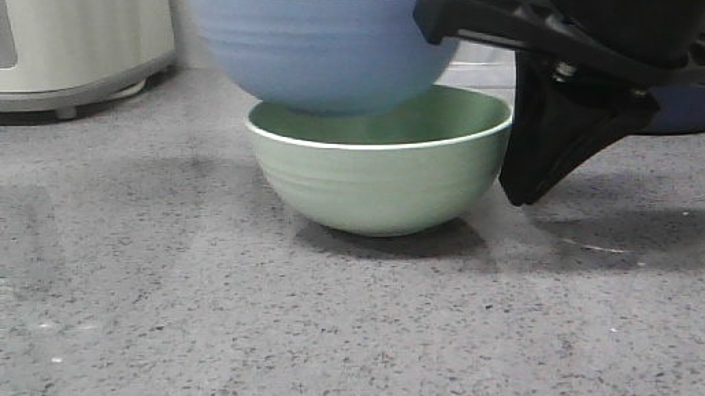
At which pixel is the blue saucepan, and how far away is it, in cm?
(689, 106), 48.8 cm
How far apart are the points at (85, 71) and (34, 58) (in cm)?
3.6
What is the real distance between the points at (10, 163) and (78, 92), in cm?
7.7
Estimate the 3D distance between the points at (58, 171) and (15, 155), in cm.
3.2
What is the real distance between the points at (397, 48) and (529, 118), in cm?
6.6
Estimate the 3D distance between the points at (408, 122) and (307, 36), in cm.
13.8
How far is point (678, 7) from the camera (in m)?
0.232
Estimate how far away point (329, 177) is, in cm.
28.4
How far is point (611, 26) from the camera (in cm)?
24.0
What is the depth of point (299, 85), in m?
0.282
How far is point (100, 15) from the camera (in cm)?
53.7
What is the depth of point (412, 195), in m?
0.290
